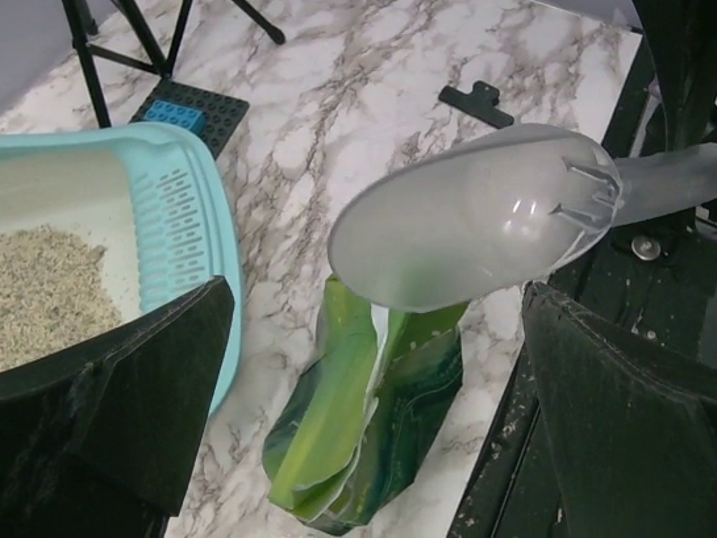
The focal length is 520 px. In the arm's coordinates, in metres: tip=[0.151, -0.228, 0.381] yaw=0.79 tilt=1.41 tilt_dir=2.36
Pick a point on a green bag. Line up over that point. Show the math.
Green bag: at (350, 438)
Spot straight below the gripper: (390, 430)
Error right in the picture ~ -0.017 m
Error up in the picture ~ -0.021 m
Picture right, in the arm's axes = (cos(yaw), sin(yaw)) = (cos(0.79), sin(0.79)) = (0.704, 0.710)
Picture up, in the arm's axes = (-sin(yaw), cos(yaw)) = (-0.710, 0.704)
Move = error right * picture right + error up * picture up = -0.017 * (0.704, 0.710) + (-0.021) * (-0.710, 0.704) = (0.003, -0.027) m
New position = tip + move = (0.151, -0.228) + (0.003, -0.027) = (0.154, -0.255) m
Distance to move = sqrt(0.003**2 + (-0.027)**2) = 0.027 m
Lined up before the move (within 0.02 m)? 0.027 >= 0.02, so no
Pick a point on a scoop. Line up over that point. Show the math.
Scoop: at (486, 216)
Spot straight below the gripper: (390, 430)
Error right in the picture ~ 0.037 m
Error up in the picture ~ 0.032 m
Picture right, in the arm's axes = (cos(yaw), sin(yaw)) = (cos(0.79), sin(0.79)) = (0.704, 0.710)
Picture up, in the arm's axes = (-sin(yaw), cos(yaw)) = (-0.710, 0.704)
Move = error right * picture right + error up * picture up = 0.037 * (0.704, 0.710) + 0.032 * (-0.710, 0.704) = (0.003, 0.049) m
New position = tip + move = (0.151, -0.228) + (0.003, 0.049) = (0.154, -0.179) m
Distance to move = sqrt(0.003**2 + 0.049**2) = 0.049 m
Lined up before the move (within 0.02 m)? 0.049 >= 0.02, so no
